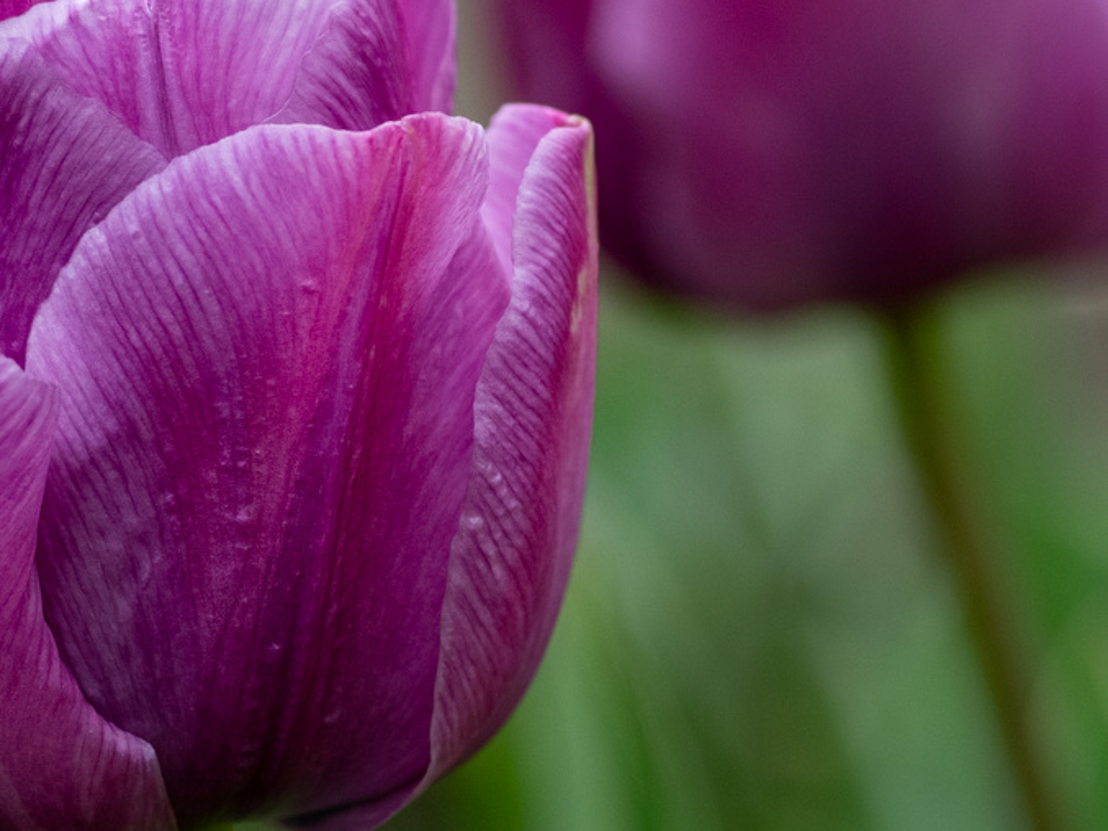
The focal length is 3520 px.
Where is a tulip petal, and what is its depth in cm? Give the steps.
Location: (267, 457)
Endpoints: (225, 812), (310, 128)
Size in the image = sqrt((310 - 225)^2 + (812 - 128)^2) = 689 px
Actual size: about 4.3 cm
Depth = focal length * actual size / size in the image = 3520 * 4.3 / 689 = 22.0 cm
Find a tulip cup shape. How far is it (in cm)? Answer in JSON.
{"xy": [143, 378], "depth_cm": 21.8}
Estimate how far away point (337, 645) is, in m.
0.225
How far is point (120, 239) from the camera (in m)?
0.217
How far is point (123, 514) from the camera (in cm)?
22.1
